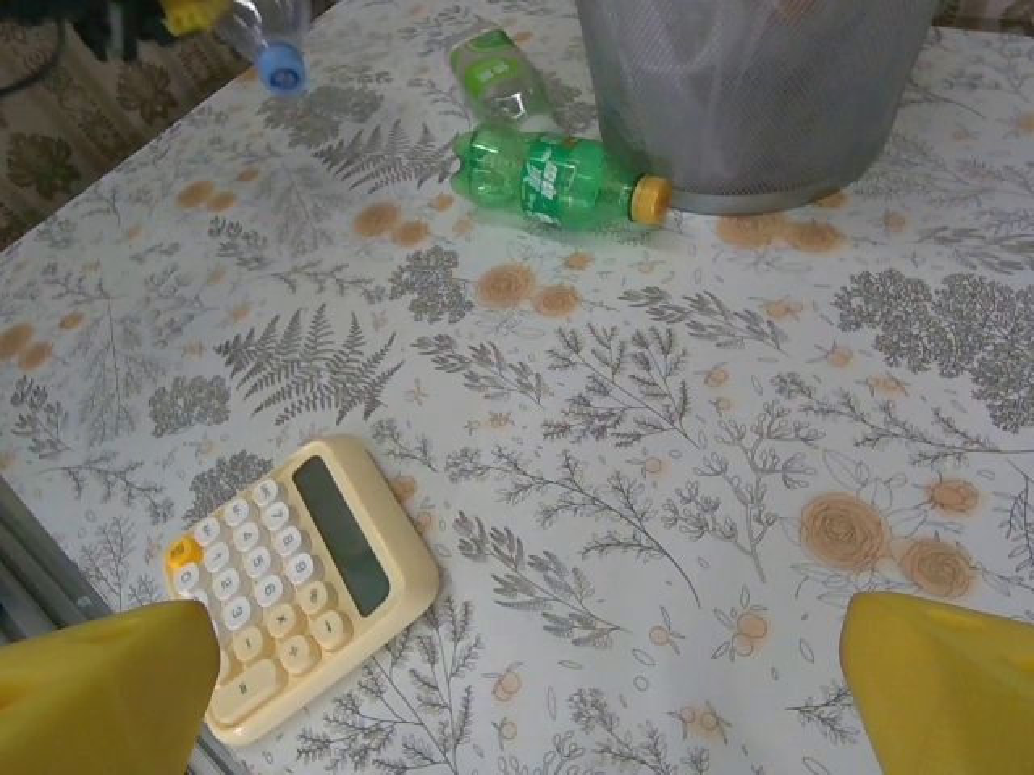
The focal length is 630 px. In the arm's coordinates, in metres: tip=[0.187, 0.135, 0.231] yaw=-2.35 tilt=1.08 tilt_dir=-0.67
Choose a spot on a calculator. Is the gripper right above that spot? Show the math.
Calculator: at (299, 575)
Going straight down, the gripper lands at: (633, 768)
Error right in the picture ~ -0.157 m
Error up in the picture ~ 0.089 m
Picture right, in the arm's axes = (cos(yaw), sin(yaw)) = (cos(-2.35), sin(-2.35)) = (-0.703, -0.711)
Picture up, in the arm's axes = (-sin(yaw), cos(yaw)) = (0.711, -0.703)
Move = error right * picture right + error up * picture up = -0.157 * (-0.703, -0.711) + 0.089 * (0.711, -0.703) = (0.174, 0.049) m
Goal = tip + move = (0.187, 0.135) + (0.174, 0.049) = (0.361, 0.184) m
Distance to move = sqrt(0.174**2 + 0.049**2) = 0.181 m
Lined up (within 0.02 m)? 0.181 >= 0.02, so no
